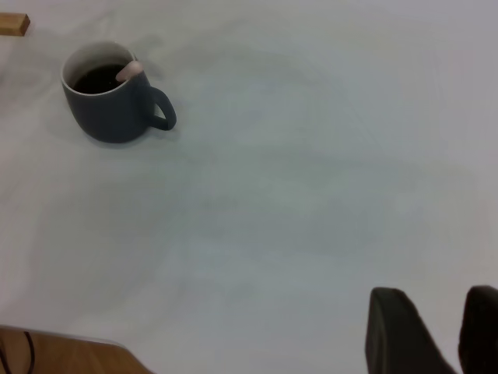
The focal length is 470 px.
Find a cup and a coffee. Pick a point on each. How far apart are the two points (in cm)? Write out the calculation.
Cup: at (118, 114), depth: about 53.9 cm
Coffee: at (99, 81), depth: about 56.5 cm
Gap across the image: about 5.3 cm
Depth gap = 56.5 - 53.9 = 2.6 cm
Distance = sqrt(gap across the image^2 + depth gap^2) = sqrt(5.3^2 + 2.6^2) = 5.9 cm
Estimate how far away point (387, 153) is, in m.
0.581
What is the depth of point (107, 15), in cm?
69.9
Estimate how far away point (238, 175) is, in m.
0.562
